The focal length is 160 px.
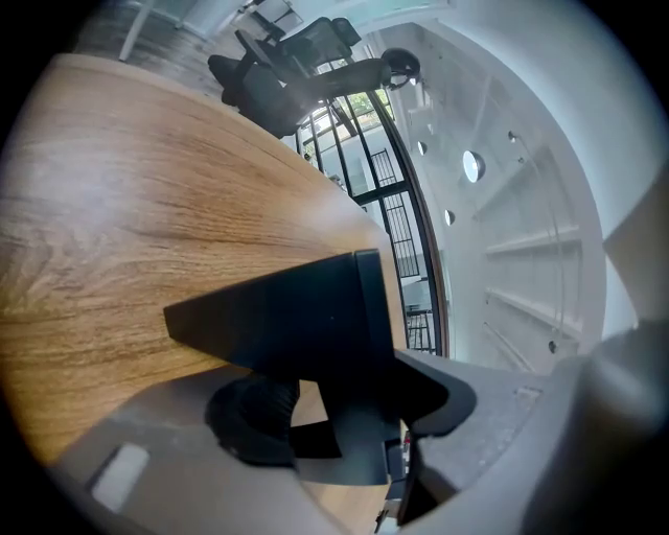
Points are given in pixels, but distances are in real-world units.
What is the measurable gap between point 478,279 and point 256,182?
6.203 m

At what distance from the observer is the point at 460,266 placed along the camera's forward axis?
14.842ft

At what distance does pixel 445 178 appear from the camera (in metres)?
4.223

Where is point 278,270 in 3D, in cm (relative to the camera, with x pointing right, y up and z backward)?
(-5.0, 0.0, -12.7)

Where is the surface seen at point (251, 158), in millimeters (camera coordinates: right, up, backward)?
(-77, 100, -112)

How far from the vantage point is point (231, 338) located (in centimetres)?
8.0

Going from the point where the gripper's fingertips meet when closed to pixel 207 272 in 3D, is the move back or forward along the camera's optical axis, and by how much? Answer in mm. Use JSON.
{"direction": "back", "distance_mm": 33}

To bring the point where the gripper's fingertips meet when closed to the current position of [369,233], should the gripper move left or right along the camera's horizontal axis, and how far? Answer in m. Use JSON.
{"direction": "right", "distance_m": 0.074}

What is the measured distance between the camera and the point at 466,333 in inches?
173.79

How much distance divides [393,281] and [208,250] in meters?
0.585

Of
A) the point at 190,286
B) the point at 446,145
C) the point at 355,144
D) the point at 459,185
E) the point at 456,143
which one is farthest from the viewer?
the point at 355,144

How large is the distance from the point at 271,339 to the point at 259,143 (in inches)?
6.80

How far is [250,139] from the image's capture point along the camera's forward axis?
0.111 m

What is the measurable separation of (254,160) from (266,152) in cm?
2.3

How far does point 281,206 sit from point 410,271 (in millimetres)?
6197

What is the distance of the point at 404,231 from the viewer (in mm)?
5668

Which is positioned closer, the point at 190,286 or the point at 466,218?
the point at 190,286

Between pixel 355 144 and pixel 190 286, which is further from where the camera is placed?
pixel 355 144

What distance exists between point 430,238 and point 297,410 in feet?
2.733

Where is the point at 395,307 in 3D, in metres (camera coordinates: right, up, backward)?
(0.210, -0.137, -0.553)

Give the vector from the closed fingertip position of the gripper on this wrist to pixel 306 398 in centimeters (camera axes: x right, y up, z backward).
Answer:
(-3.8, -6.9, -1.5)

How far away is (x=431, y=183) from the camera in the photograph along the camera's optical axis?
456.9cm

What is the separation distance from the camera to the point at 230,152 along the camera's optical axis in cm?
9.4

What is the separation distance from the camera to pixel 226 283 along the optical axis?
0.087 m

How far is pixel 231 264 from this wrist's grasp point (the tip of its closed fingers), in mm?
98

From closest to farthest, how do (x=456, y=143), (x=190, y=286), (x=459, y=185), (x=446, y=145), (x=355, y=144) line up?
1. (x=190, y=286)
2. (x=456, y=143)
3. (x=446, y=145)
4. (x=459, y=185)
5. (x=355, y=144)
